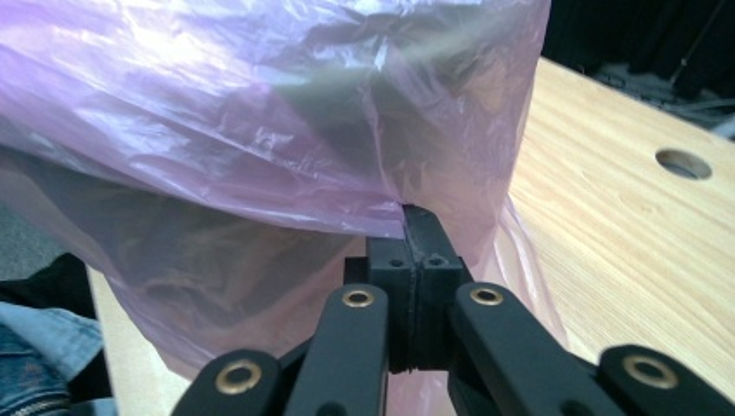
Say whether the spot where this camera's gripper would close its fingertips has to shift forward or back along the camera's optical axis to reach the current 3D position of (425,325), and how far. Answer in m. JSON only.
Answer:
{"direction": "back", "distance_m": 0.031}

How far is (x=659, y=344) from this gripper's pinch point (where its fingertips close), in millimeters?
241

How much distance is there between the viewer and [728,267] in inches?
11.38

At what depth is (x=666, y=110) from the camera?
164.0 centimetres

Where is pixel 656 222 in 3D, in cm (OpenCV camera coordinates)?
(24.9, 1.2, 32.1)

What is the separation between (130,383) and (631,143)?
19.51 inches

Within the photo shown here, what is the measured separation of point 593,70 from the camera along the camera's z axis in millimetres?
1826

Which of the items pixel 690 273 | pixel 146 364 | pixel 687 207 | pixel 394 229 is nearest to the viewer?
pixel 394 229

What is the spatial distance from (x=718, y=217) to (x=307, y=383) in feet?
1.37

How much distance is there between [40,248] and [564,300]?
1.35 meters

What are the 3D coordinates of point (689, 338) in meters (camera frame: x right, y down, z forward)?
(0.215, 0.086, 0.248)

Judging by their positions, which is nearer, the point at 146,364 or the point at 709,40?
the point at 146,364

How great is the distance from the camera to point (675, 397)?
4.9 cm

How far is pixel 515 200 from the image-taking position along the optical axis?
0.34 meters

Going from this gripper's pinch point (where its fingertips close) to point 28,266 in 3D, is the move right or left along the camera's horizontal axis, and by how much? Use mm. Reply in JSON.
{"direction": "left", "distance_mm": 945}

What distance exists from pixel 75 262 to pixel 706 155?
0.65 m

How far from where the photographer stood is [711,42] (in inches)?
62.33

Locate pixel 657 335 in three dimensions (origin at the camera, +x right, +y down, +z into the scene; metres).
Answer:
(0.195, 0.084, 0.249)

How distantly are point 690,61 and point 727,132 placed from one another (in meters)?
0.40

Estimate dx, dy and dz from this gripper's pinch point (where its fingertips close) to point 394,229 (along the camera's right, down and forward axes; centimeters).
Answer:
(-0.1, -0.3, -0.8)

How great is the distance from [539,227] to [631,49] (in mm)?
2094

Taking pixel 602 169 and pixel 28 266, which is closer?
pixel 602 169

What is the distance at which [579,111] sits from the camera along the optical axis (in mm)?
445

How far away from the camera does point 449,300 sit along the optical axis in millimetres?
81

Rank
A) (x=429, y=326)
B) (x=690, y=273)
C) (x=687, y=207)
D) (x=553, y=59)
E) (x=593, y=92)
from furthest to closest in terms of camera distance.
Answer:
1. (x=553, y=59)
2. (x=593, y=92)
3. (x=687, y=207)
4. (x=690, y=273)
5. (x=429, y=326)

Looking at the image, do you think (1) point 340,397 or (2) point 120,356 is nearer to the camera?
(1) point 340,397

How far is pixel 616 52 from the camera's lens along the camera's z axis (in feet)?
6.07
